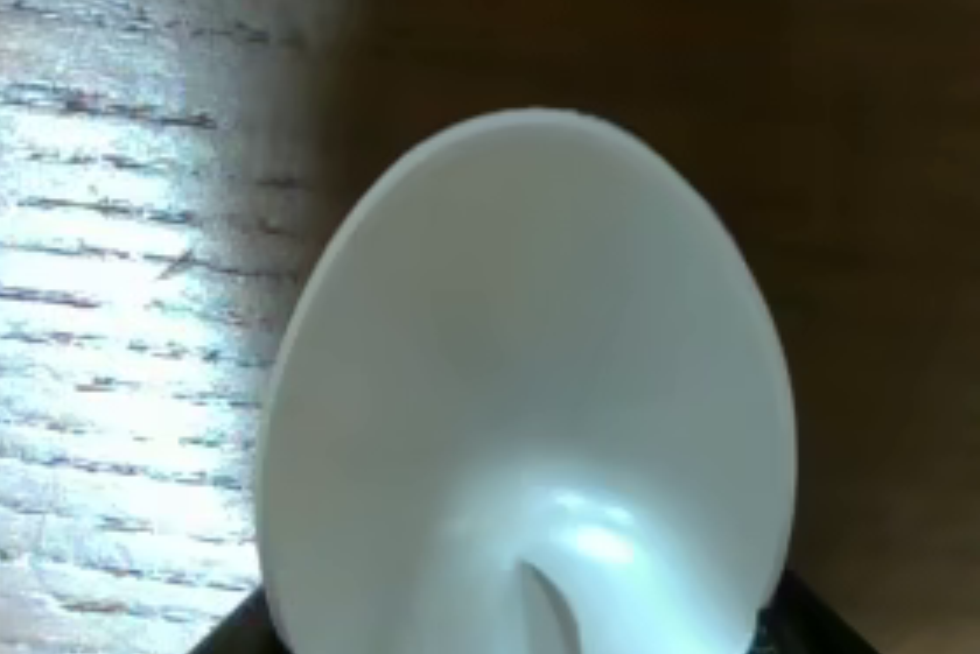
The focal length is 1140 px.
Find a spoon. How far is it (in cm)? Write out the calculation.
Position in the image: (526, 452)
Endpoints: (299, 306), (750, 638)
Size in pixels = √((750 − 299)² + (638 − 306)²) = 560 px
Actual size ≈ 4.1 cm
Distance = focal length × actual size ÷ size in pixels = 1140 × 4.1 ÷ 560 = 8.3 cm
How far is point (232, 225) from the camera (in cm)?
8.0
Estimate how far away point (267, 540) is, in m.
0.079
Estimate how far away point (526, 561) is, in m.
0.081
